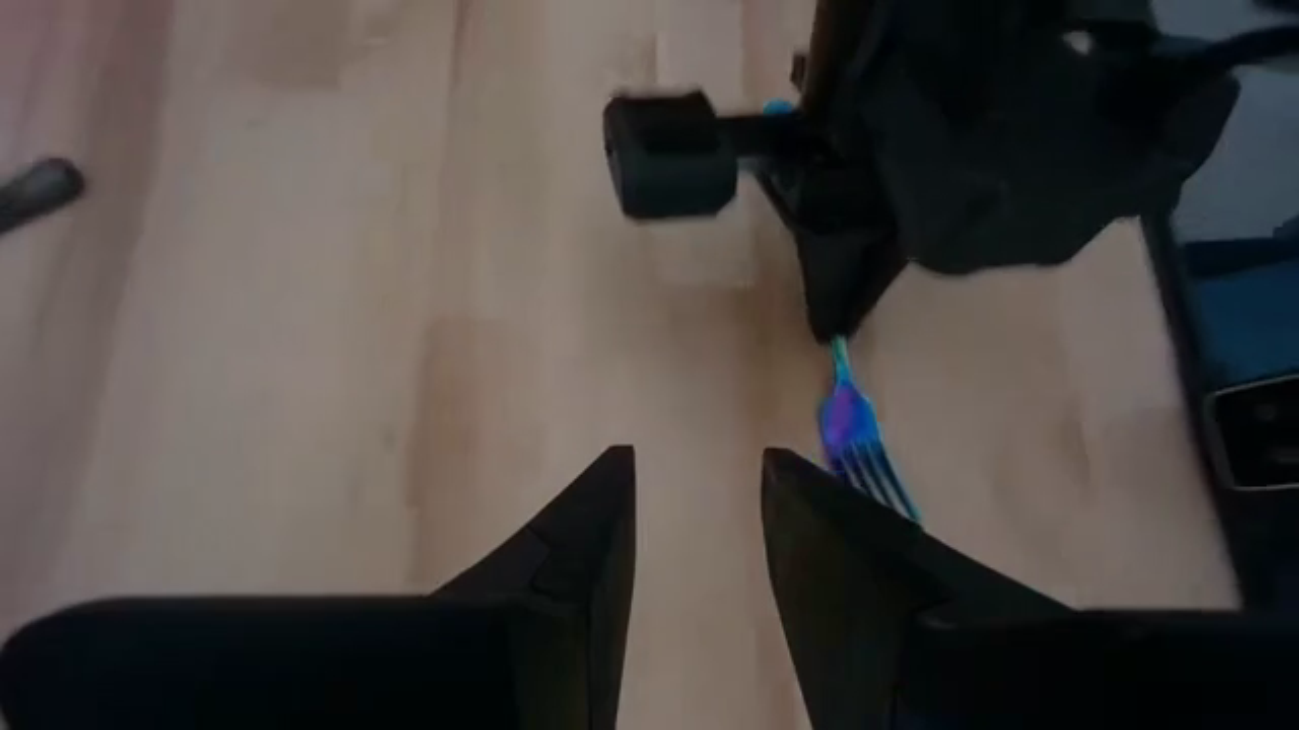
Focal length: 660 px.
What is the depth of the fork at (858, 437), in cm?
27.3
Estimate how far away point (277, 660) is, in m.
0.035
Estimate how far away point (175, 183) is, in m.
0.258
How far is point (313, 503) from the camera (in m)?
0.231
